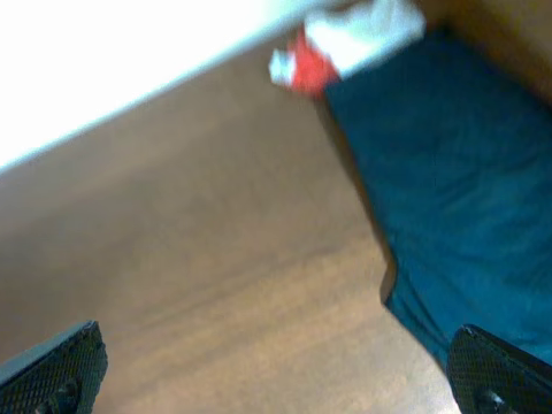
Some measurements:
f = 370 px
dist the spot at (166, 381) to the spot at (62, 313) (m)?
0.194 metres
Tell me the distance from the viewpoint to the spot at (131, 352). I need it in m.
0.507 metres
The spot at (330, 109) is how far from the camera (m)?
0.599 metres
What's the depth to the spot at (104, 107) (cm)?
66.7 centimetres
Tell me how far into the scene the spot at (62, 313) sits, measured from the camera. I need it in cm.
54.6 centimetres
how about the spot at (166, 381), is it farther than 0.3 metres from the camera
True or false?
true
